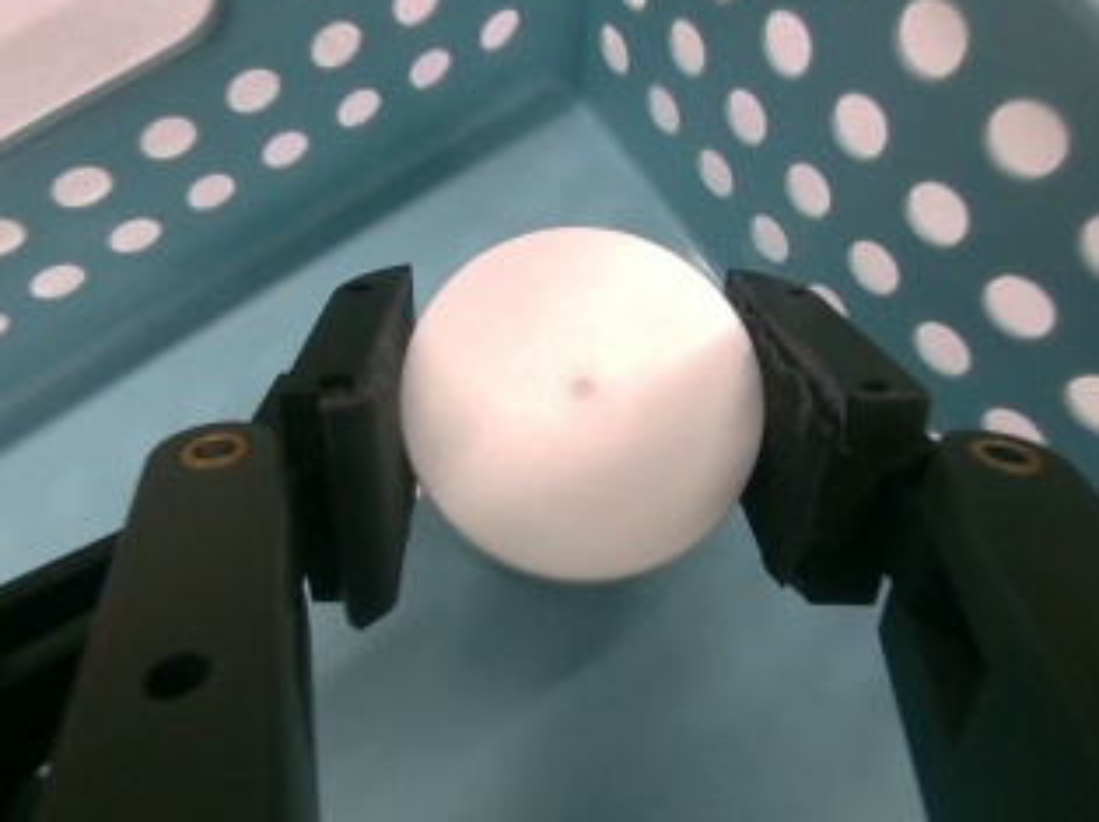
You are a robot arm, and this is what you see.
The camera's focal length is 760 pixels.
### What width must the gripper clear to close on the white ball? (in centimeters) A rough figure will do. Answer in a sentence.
The real width of the white ball is roughly 4 centimeters.

